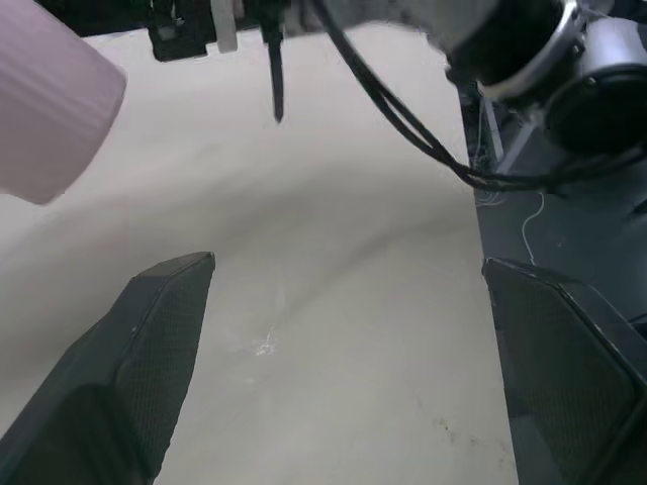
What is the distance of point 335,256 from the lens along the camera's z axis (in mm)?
273

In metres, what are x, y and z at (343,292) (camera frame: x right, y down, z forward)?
(0.013, 0.031, 0.253)

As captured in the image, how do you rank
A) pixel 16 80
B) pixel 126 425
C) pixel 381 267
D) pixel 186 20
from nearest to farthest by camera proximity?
pixel 126 425, pixel 16 80, pixel 186 20, pixel 381 267

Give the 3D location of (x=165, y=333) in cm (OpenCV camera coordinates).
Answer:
(-2.8, 1.6, 7.1)

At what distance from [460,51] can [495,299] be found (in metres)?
0.179

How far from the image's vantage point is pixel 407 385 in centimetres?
21.5

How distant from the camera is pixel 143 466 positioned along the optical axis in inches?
2.54

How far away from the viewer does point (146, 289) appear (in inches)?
2.82

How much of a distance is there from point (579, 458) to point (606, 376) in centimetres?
1.6

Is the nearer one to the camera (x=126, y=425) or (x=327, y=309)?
(x=126, y=425)

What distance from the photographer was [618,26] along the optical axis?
0.741 ft

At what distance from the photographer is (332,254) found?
274 mm

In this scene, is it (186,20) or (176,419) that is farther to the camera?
(186,20)

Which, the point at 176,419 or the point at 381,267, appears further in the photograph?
the point at 381,267

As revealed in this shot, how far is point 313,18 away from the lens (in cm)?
21.0

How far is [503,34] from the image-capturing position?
21.0 cm

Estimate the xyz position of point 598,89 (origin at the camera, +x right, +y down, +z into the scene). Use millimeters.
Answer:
(150, -84, 214)

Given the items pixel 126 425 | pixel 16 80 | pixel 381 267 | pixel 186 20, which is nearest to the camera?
pixel 126 425

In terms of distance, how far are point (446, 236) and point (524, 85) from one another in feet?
0.366

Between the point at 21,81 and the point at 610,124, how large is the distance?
0.925ft

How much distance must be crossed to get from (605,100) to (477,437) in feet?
0.636

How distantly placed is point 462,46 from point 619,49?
0.084 m

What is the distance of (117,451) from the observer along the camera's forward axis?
0.060 m
